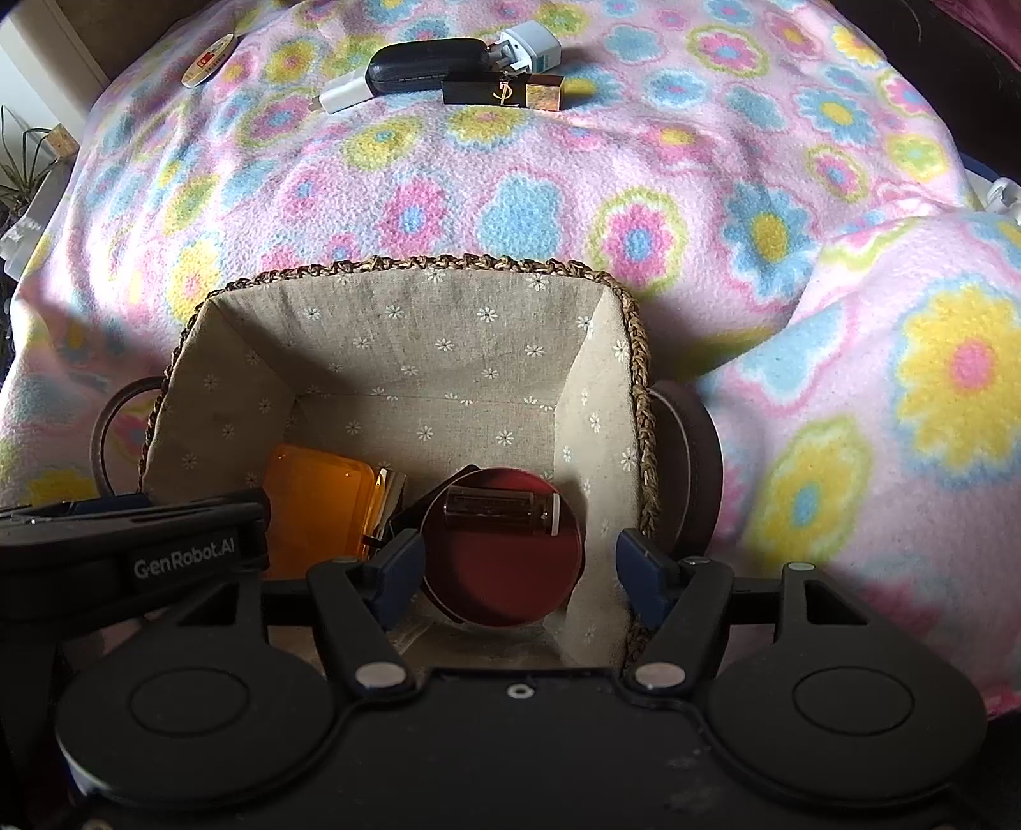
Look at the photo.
depth check: the woven basket at pixel [408, 265] vs the black case at pixel [427, 61], which is farther
It would be the black case.
farther from camera: the black-gold lipstick box at pixel [503, 92] or the round red tin at pixel [503, 574]?
Probably the black-gold lipstick box.
longest dimension the small brown vial at pixel [498, 507]
That's around 5.2 centimeters.
How far from the camera would you say the small brown vial at pixel [498, 507] is?
Roughly 21.0 centimeters from the viewpoint.
i wonder if the small brown vial at pixel [498, 507] is wider than 0.8 centimeters
Answer yes or no.
Yes
How far does the camera sit from the orange translucent box at pixel [318, 511]?
Around 22.7 centimeters.
